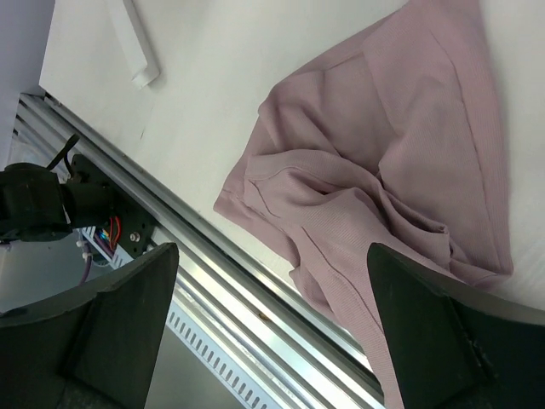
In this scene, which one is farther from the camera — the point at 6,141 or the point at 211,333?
the point at 6,141

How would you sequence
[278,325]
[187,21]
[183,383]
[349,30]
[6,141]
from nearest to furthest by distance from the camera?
[349,30], [278,325], [187,21], [183,383], [6,141]

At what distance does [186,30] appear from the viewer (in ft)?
1.306

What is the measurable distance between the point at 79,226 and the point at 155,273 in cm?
38.6

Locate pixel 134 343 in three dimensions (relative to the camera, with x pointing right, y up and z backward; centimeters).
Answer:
(-4.5, -4.3, -10.5)

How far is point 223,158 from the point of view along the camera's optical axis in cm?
38.4

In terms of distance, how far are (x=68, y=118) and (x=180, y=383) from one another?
454 millimetres

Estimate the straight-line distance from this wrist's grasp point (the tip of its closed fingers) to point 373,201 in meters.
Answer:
0.149

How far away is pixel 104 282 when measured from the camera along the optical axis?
0.327 ft

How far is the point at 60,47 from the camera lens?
21.06 inches

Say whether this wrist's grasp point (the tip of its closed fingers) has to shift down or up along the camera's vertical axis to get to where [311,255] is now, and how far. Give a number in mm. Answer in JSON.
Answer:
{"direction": "down", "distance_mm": 22}

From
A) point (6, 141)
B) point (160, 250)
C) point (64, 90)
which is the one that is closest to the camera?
point (160, 250)

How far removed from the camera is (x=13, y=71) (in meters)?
0.578

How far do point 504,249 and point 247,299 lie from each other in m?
0.257

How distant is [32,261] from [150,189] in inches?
14.11

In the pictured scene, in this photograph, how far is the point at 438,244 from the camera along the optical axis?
246 millimetres

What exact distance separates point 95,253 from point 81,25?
0.350m

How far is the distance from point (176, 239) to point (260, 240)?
131 millimetres

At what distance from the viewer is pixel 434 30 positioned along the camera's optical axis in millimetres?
268

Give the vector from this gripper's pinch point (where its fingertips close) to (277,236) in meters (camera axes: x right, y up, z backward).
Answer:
(0.003, -0.010, -0.203)

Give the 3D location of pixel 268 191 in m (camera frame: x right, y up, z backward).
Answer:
(-0.006, 0.015, -0.300)

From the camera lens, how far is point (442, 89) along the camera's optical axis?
0.880 ft

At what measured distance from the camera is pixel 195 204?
0.410m

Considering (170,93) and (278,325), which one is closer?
(278,325)

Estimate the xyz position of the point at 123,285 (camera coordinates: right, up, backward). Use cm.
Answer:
(-4.5, -2.3, -9.7)

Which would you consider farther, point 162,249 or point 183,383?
point 183,383

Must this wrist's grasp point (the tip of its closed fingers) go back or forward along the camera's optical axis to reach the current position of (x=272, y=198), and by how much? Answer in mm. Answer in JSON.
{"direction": "forward", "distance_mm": 144}
